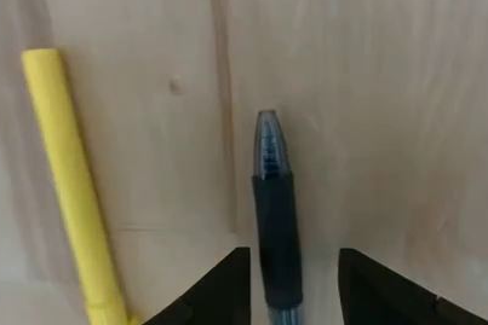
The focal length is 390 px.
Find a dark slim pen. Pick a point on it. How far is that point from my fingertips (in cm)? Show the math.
Where the fingertips would meet: at (292, 263), depth ~ 10.9 cm
Dark slim pen: at (273, 176), depth ~ 10.1 cm
Forward = object depth - fingertip depth = 10.1 - 10.9 = -0.8 cm
Right of the fingertips ~ -0.6 cm
Down from the fingertips ~ -2.4 cm
Straight-line distance = sqrt(forward**2 + right**2 + down**2) = sqrt((-0.8)**2 + (-0.6)**2 + (-2.4)**2) = 2.6 cm
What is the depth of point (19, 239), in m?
0.14
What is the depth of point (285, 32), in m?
0.10
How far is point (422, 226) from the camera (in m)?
0.11
